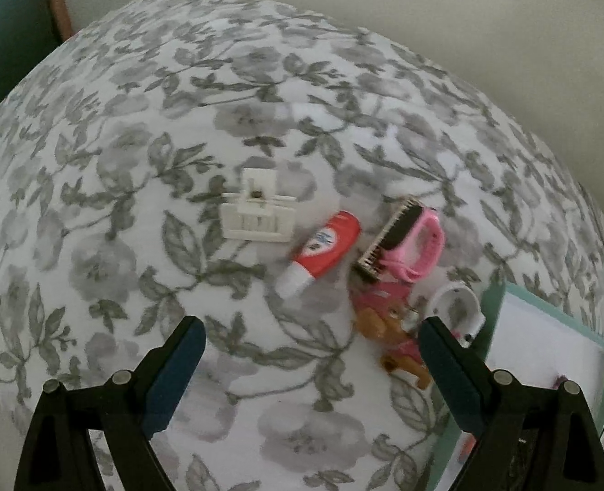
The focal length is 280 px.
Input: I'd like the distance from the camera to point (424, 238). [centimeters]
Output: 22.2 cm
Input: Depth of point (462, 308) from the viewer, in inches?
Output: 8.1 in
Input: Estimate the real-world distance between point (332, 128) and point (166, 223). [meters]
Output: 0.171 m
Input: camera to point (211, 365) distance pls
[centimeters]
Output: 17.5 cm
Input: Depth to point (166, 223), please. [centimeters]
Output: 20.6 cm
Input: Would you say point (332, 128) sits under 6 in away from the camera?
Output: no
